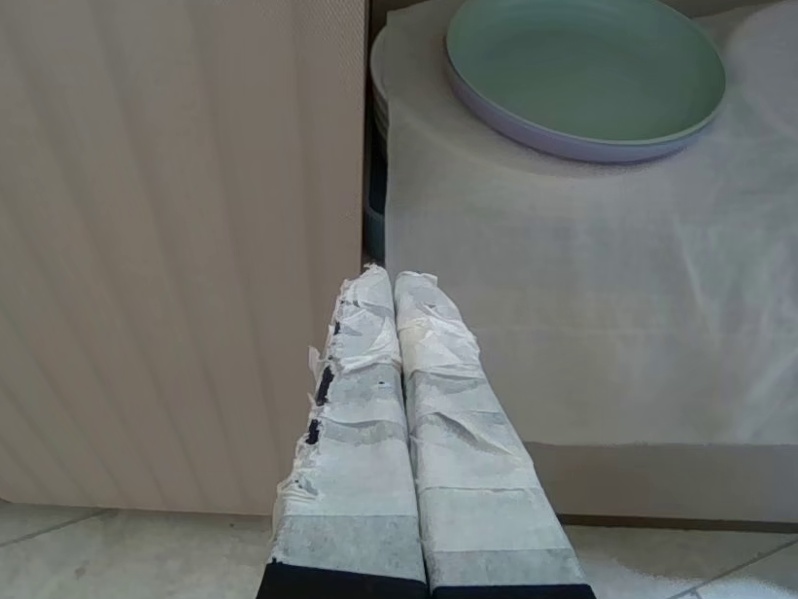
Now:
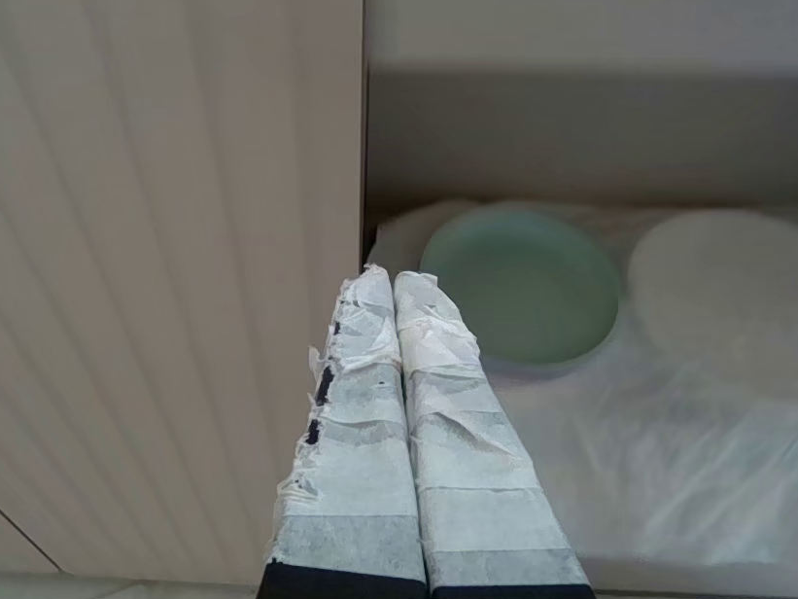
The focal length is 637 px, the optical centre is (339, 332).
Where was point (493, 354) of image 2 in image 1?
[553, 132]
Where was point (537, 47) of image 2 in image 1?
out of view
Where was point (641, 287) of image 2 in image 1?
[747, 72]
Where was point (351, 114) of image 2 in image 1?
out of view
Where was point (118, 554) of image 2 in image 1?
[54, 462]
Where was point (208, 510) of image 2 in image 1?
[160, 380]
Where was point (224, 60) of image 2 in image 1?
out of view
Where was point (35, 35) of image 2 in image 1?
out of view
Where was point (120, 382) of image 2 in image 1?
out of view
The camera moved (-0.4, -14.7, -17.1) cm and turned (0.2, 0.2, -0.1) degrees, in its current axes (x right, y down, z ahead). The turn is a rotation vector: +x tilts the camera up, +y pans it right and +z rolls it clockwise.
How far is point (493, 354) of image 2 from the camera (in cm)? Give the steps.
Same point in image 1: (553, 132)
Lens distortion: small
Without the rotation = (553, 132) rotated by (-0.2, -0.2, 0.1) degrees = (551, 135)
Disparity in y = 135 − 354 = -219 px
Pixels from centre = 135 − 332 = -197 px
Depth = (focal length × move down − pixels from centre × move ahead) ÷ disparity = (637 × (-14.7) − (-197) × (-17.1)) ÷ (-219) = (-9363.9 − 3368.7) ÷ (-219) = -12732.6 ÷ (-219) = 58.1 cm
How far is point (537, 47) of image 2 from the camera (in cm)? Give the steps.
Same point in image 1: out of view, so can't triangulate
Depth ≈ 28.8 cm
